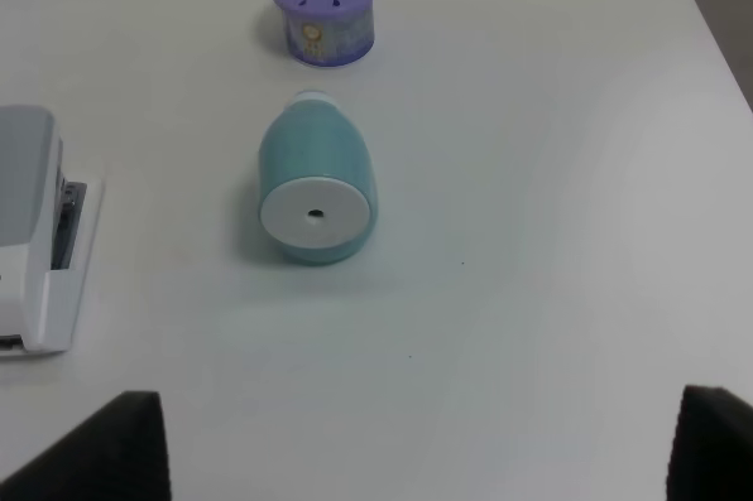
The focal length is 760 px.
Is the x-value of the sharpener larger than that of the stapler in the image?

Yes

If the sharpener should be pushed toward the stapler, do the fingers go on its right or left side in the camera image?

Right

